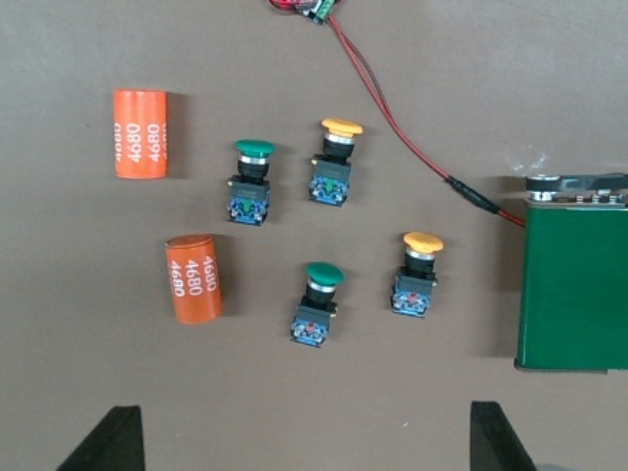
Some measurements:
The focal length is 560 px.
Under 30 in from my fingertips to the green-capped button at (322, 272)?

yes

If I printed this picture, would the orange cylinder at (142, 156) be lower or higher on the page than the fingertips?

higher

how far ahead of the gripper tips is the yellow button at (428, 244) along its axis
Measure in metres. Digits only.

0.363

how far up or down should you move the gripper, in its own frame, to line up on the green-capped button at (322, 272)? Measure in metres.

down by 0.035

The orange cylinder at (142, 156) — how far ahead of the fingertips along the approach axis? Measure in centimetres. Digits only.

34.9

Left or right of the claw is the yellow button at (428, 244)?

right

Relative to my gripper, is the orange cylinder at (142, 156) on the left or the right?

left

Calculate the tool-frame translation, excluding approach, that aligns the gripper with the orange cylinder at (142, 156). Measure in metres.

left by 0.175 / up by 0.078

